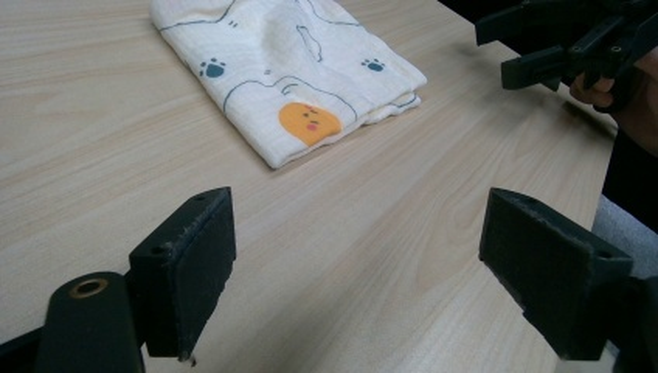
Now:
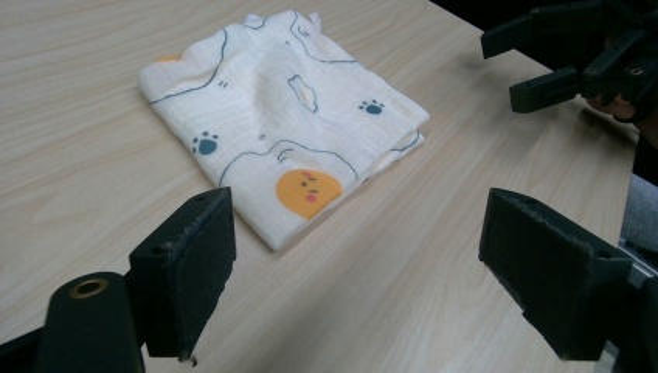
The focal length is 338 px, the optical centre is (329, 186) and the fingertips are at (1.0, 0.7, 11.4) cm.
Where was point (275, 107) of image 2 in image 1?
[282, 48]
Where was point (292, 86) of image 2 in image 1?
[300, 32]
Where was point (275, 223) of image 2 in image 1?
[276, 141]
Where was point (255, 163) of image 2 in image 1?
[260, 91]
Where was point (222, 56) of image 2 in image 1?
out of view
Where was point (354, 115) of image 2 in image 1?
[356, 69]
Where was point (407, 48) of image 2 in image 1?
[408, 29]
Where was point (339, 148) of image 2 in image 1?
[341, 91]
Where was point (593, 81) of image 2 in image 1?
[577, 59]
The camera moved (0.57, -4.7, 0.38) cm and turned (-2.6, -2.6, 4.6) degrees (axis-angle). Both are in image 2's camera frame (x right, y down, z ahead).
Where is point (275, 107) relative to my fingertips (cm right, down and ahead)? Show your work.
Same point in image 1: (282, 48)
Lens distortion: small
Without the rotation = (282, 48) rotated by (2.6, 2.6, -4.6) degrees = (285, 34)
Disparity in y = 34 − 107 = -73 px
Pixels from centre = 34 − 186 = -152 px
Depth = (focal length × move down − pixels from centre × move ahead) ÷ disparity = (338 × (-4.7) − (-152) × 0.38) ÷ (-73) = (-1588.6 − (-57.76)) ÷ (-73) = -1530.84 ÷ (-73) = 21.0 cm
Right of the camera = (x − centre x) × depth ÷ focal length = (275 − 329) × 21.0 ÷ 338 = -3.4 cm
Down from the camera = (y − centre y) × depth ÷ focal length = (107 − 186) × 21.0 ÷ 338 = -4.9 cm
From the fingertips = (right, down, depth) − fingertips = (-3.4, -4.9, 21.0) − (1.0, 0.7, 11.4) = (-4.4, -5.6, 9.6) cm
Between the fingers? no
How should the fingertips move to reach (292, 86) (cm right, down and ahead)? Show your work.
Same point in image 1: (300, 32)
Lens distortion: small
Without the rotation = (300, 32) rotated by (2.6, 2.6, -4.6) degrees = (302, 16)
Disparity in y = 16 − 86 = -70 px
Pixels from centre = 16 − 186 = -170 px
Depth = (focal length × move down − pixels from centre × move ahead) ÷ disparity = (338 × (-4.7) − (-170) × 0.38) ÷ (-70) = (-1588.6 − (-64.6)) ÷ (-70) = -1524 ÷ (-70) = 21.8 cm
Right of the camera = (x − centre x) × depth ÷ focal length = (292 − 329) × 21.8 ÷ 338 = -2.4 cm
Down from the camera = (y − centre y) × depth ÷ focal length = (86 − 186) × 21.8 ÷ 338 = -6.4 cm
From the fingertips = (right, down, depth) − fingertips = (-2.4, -6.4, 21.8) − (1.0, 0.7, 11.4) = (-3.4, -7.1, 10.4) cm
Between the fingers? no
